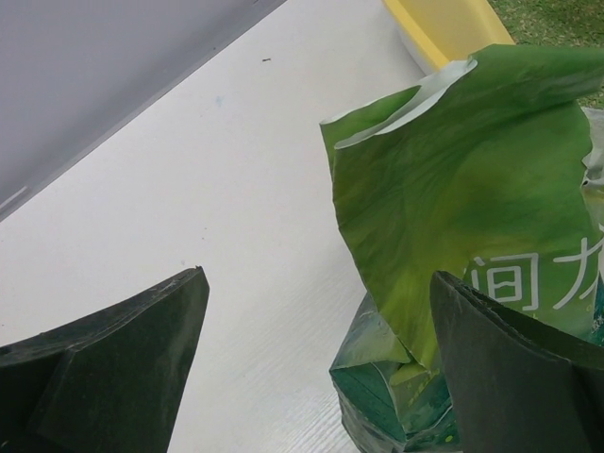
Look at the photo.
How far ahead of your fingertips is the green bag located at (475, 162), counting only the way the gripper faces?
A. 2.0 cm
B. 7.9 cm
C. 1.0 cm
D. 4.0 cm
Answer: D
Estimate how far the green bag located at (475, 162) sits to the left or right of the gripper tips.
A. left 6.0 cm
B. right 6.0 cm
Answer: B
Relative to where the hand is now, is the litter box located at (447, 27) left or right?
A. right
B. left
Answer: A
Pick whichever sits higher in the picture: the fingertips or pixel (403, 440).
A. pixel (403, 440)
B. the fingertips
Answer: B
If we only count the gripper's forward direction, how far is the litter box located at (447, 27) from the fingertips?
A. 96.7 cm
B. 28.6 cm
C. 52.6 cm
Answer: B
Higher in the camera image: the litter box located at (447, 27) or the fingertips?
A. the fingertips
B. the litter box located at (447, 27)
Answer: B
